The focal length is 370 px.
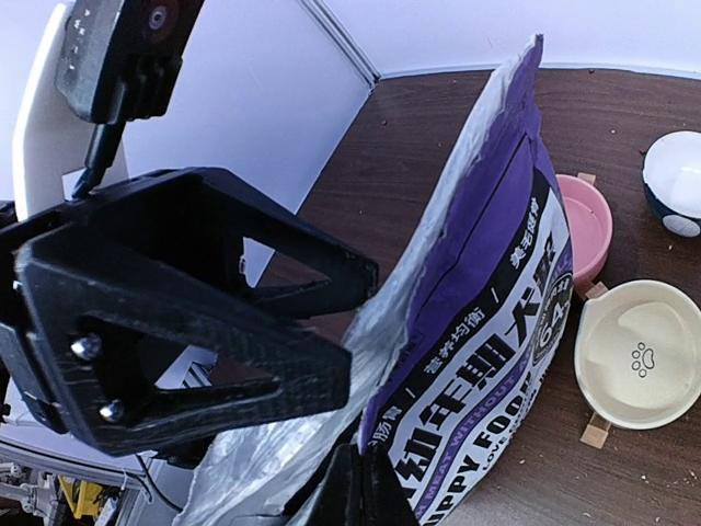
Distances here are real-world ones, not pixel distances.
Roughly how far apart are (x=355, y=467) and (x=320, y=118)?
0.746 metres

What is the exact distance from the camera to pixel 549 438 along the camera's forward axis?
0.292 m

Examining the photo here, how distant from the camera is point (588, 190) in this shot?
32.7cm

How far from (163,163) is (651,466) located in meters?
0.742

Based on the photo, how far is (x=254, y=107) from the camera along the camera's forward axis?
62.9 centimetres

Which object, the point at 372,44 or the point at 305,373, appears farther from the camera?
the point at 372,44

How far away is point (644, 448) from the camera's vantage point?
0.764 feet

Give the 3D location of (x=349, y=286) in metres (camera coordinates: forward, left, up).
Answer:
(0.132, 0.002, -0.009)

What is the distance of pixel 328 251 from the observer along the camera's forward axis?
12.7cm

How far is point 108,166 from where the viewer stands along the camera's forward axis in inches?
3.90

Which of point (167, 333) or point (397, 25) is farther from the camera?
point (397, 25)

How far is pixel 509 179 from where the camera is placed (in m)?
0.125

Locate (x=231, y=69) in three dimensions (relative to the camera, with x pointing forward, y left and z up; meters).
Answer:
(0.577, 0.221, 0.339)

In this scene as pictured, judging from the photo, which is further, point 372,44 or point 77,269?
point 372,44

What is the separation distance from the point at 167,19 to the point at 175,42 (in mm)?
10

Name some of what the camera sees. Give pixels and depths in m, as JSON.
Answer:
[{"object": "bag", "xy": [489, 318], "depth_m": 0.139}, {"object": "paw-print cream bowl", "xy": [641, 351], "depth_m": 0.256}, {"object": "pink bowl", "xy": [579, 224], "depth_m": 0.344}]

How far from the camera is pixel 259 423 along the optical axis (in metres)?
0.083

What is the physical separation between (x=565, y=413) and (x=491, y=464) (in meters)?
0.156
